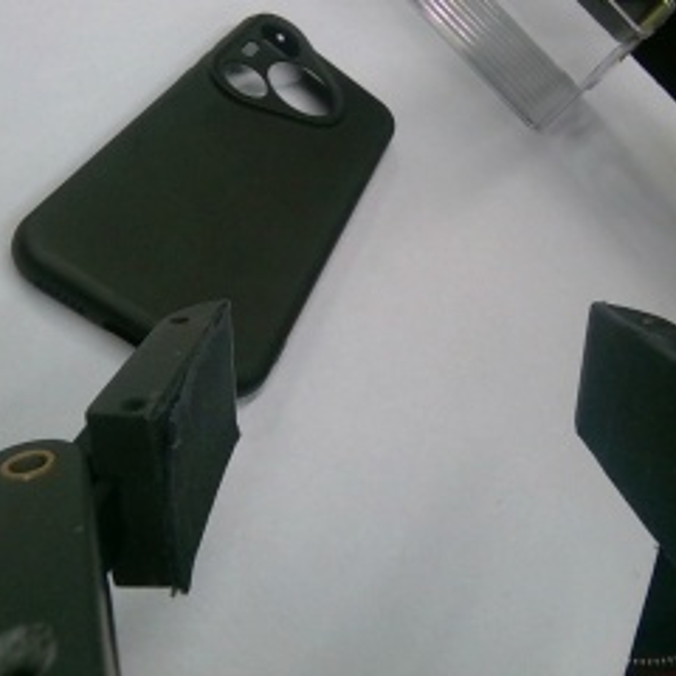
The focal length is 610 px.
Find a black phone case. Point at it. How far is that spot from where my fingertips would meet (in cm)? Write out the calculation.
Where the fingertips would meet: pixel (401, 349), depth: about 11.2 cm
Black phone case: pixel (198, 218), depth: about 18.9 cm
Ahead = object depth - fingertip depth = 18.9 - 11.2 = 7.7 cm
Right of the fingertips: about -5.6 cm
Down from the fingertips: about -3.9 cm
Straight-line distance = sqrt(ahead^2 + right^2 + down^2) = sqrt(7.7^2 + (-5.6)^2 + (-3.9)^2) = 10.3 cm
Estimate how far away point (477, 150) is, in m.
0.312
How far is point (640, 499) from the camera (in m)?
0.088
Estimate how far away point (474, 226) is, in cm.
28.0
